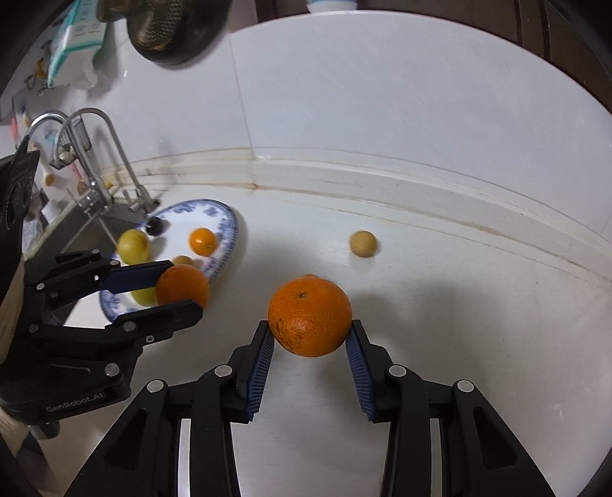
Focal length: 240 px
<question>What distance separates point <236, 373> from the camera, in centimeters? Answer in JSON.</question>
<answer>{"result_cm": 7.7}</answer>
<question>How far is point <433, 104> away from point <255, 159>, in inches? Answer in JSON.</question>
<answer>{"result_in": 10.0}</answer>
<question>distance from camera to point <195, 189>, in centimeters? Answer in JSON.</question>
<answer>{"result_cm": 38.0}</answer>
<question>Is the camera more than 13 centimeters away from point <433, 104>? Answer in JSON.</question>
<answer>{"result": true}</answer>
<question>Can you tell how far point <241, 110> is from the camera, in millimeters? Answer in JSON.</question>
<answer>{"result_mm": 268}</answer>
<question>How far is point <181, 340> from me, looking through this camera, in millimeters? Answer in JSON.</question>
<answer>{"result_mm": 188}</answer>
